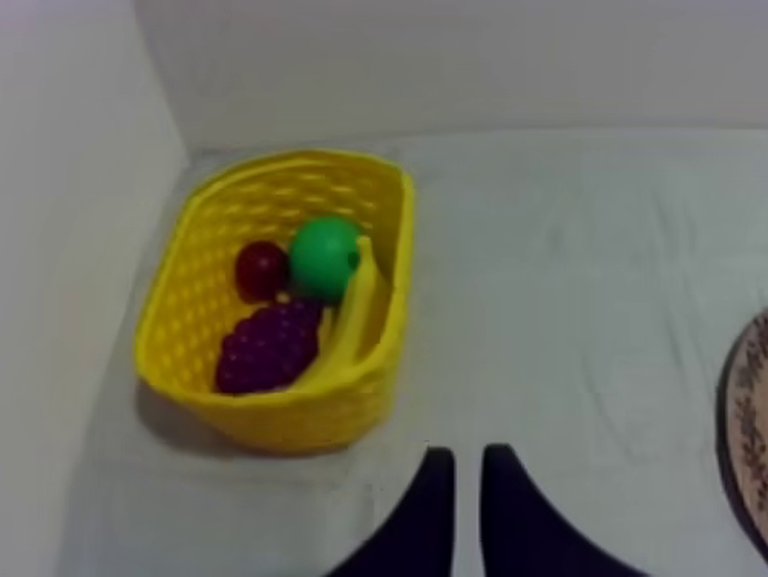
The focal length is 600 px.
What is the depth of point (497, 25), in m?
0.56
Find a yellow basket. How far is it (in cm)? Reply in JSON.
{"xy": [169, 307], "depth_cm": 39.9}
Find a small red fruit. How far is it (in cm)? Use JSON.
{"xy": [261, 269], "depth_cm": 47.5}
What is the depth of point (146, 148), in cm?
56.5
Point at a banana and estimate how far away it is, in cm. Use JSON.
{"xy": [357, 307], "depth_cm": 43.7}
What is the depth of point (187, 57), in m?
0.57
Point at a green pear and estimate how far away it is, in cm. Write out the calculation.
Location: (325, 257)
Opposite edges: (308, 295), (339, 218)
Size in pixels = sqrt((339 - 308)^2 + (295 - 218)^2) = 83 px
Physical size ≈ 6.7 cm
Distance = focal length * physical size / size in pixels = 600 * 6.7 / 83 = 48.4 cm
